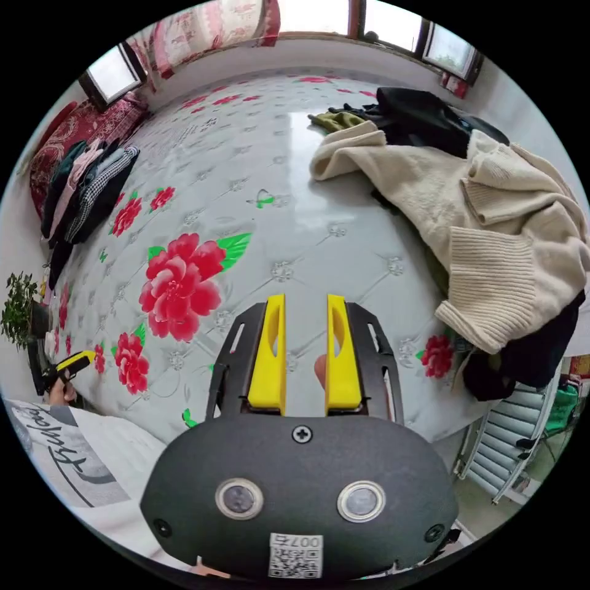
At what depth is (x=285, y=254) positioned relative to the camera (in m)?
0.257

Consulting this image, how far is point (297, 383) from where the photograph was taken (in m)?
0.222

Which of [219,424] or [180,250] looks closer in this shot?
[219,424]

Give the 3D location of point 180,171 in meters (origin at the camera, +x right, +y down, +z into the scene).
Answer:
(-0.310, -0.346, 0.321)

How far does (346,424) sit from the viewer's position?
0.046 m

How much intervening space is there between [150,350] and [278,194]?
0.360 meters

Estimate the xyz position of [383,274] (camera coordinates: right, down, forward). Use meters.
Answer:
(0.135, -0.041, 0.248)

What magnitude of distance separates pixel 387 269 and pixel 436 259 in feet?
0.322

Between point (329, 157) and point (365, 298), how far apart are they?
0.838 ft

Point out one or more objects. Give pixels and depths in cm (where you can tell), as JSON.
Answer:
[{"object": "sweater", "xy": [479, 233]}, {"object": "dark clothes", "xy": [424, 114]}, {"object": "bed cover", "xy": [246, 184], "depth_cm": 29.0}]

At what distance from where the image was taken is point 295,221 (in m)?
0.267

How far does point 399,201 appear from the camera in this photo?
23.9cm

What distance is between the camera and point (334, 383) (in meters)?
0.065

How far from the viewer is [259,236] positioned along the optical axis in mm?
265

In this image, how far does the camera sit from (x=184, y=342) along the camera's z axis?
0.236 metres

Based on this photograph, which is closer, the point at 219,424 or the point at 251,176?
the point at 219,424

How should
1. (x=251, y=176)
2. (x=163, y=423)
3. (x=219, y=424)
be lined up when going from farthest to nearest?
(x=251, y=176) → (x=163, y=423) → (x=219, y=424)

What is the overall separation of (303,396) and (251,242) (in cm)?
24.3
